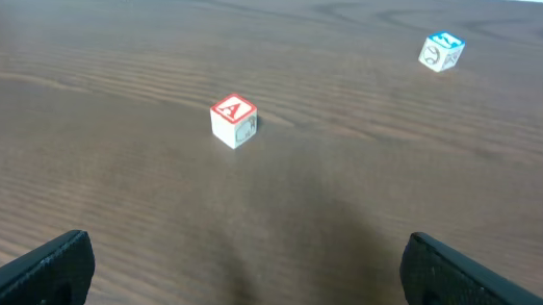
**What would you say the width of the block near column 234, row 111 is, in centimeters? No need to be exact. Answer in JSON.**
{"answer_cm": 4}

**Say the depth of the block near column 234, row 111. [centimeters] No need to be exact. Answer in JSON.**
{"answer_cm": 29}

